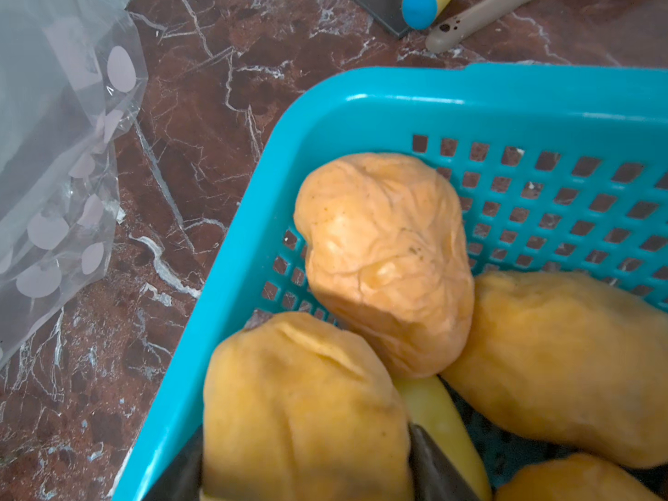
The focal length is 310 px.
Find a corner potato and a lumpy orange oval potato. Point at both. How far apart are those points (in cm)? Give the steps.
Corner potato: pixel (377, 216), depth ≈ 9.9 cm
Lumpy orange oval potato: pixel (579, 367), depth ≈ 10.7 cm
Offset across the image ≈ 8.7 cm
Depth offset = 10.7 − 9.9 = 0.8 cm
Total distance = √(offset across the image² + depth offset²) = √(8.7² + 0.8²) = 8.7 cm
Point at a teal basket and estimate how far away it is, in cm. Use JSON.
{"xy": [600, 166], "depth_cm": 9.8}
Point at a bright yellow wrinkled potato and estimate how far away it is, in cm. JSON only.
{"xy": [435, 414], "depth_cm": 13.0}
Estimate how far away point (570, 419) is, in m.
0.108
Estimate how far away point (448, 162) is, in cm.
12.2
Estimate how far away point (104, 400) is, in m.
0.241
